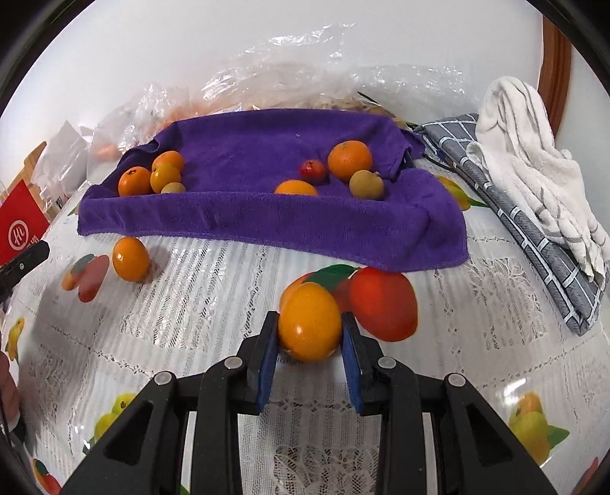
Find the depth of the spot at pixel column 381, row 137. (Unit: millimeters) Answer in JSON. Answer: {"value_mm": 245}
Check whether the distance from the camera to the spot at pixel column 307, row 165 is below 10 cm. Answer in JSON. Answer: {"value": false}
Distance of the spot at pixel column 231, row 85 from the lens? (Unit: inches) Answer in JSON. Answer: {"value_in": 11.5}
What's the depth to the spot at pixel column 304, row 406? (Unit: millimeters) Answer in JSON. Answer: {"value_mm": 99}
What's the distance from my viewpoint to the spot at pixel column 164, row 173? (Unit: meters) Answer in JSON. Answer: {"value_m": 0.184}
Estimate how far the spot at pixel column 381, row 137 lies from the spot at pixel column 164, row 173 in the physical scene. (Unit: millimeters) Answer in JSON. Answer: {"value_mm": 243}
